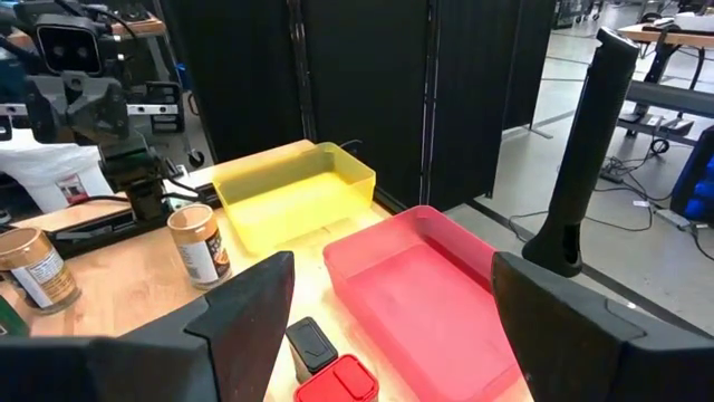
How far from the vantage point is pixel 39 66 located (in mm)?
352

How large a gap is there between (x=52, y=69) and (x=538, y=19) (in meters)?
2.605

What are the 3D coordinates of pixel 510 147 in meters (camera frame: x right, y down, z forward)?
(1.112, -0.403, 2.671)

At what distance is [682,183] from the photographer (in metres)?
1.931

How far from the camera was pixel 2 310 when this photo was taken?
432 mm

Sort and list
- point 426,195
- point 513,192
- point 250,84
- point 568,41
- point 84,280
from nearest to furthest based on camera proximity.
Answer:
point 84,280 → point 250,84 → point 426,195 → point 513,192 → point 568,41

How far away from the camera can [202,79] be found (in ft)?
4.654

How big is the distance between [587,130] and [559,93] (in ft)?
8.865

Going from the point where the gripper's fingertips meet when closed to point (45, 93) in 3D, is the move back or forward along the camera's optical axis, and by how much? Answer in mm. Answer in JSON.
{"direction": "forward", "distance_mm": 208}

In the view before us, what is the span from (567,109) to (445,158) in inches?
84.48

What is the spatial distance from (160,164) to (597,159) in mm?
1466

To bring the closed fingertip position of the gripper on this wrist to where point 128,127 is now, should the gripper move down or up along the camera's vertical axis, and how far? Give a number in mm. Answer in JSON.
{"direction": "up", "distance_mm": 95}

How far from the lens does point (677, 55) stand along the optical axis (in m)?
2.408

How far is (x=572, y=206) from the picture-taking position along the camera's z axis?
4.858 ft

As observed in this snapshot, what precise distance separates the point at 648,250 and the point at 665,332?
216.8cm

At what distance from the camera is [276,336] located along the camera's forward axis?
0.294 ft

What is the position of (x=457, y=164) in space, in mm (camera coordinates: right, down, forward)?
(513, -197, 1894)

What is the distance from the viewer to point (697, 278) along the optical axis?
1587mm

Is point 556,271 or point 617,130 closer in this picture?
point 556,271

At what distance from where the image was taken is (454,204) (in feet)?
6.687

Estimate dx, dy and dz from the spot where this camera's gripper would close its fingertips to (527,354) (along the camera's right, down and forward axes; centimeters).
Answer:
(3.0, 1.8, -2.1)

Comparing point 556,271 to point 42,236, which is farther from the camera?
point 556,271

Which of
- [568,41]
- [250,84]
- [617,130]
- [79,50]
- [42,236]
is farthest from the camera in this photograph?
[568,41]

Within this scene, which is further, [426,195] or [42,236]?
[426,195]

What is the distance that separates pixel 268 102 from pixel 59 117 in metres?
1.168

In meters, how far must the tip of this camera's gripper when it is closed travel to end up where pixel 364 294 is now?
0.404

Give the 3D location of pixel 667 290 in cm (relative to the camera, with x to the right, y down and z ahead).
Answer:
(131.8, 37.8, 153.7)
